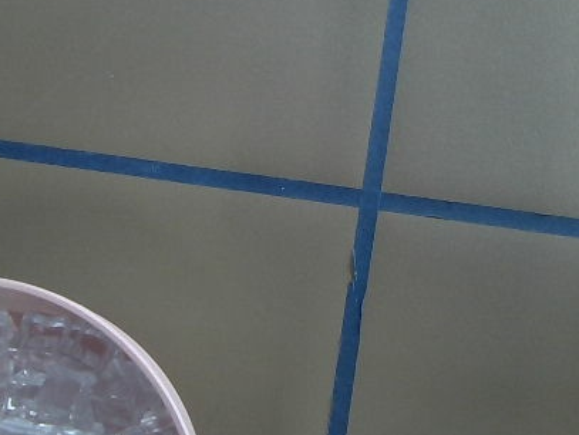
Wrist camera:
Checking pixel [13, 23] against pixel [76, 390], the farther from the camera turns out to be pixel [13, 23].
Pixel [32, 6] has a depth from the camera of 38.0 cm.
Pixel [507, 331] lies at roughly 34.3 cm from the camera.
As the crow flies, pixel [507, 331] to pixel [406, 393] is 6.2 cm.
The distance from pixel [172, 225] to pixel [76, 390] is 10.0 cm.
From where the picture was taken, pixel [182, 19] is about 37.2 cm away.
